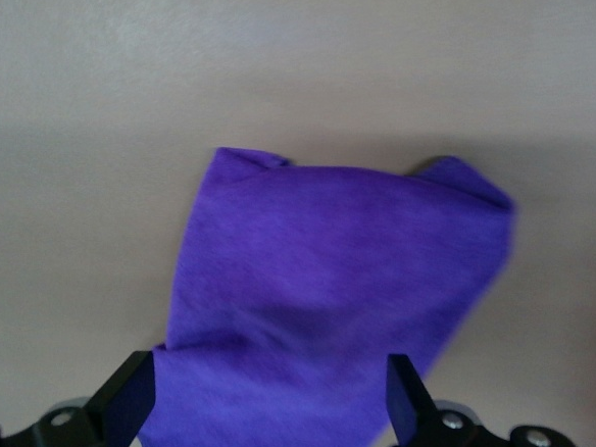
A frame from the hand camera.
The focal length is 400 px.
Query: What distance separates the spot at column 349, row 357 from the camera (centimeters)? A rough figure will do. Tell me briefly.
Result: It's 21 cm away.
Query: In terms of distance to the camera, which is greater: the spot at column 275, row 275 or the spot at column 99, row 298? Tell me briefly.
Result: The spot at column 99, row 298.
Query: Is the spot at column 145, row 389 nearer the camera than the spot at column 544, row 308, or is it the reverse? Tell me briefly.
Result: The spot at column 145, row 389 is in front.
